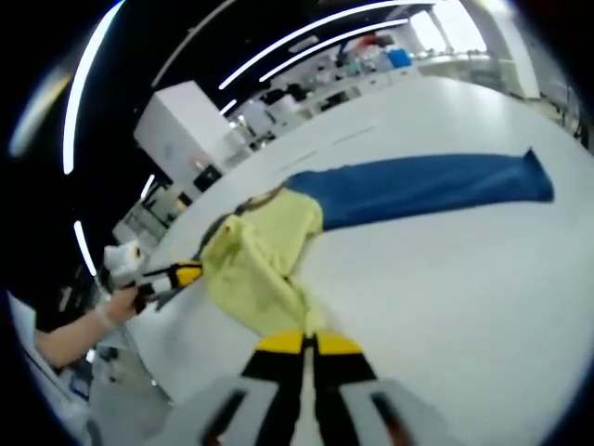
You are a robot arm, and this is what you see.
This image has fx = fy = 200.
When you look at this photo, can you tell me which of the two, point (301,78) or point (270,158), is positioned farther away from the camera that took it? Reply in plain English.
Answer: Point (301,78) is further.
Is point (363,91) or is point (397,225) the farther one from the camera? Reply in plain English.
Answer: I'd go with point (363,91).
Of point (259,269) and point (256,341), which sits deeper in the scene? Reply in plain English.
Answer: Point (259,269) is farther.
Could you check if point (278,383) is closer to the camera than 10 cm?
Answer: yes
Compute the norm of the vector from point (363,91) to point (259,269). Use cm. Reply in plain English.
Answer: Straight line: 239.3 cm.
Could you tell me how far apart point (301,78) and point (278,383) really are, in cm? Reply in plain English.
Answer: They're about 661.0 cm apart.
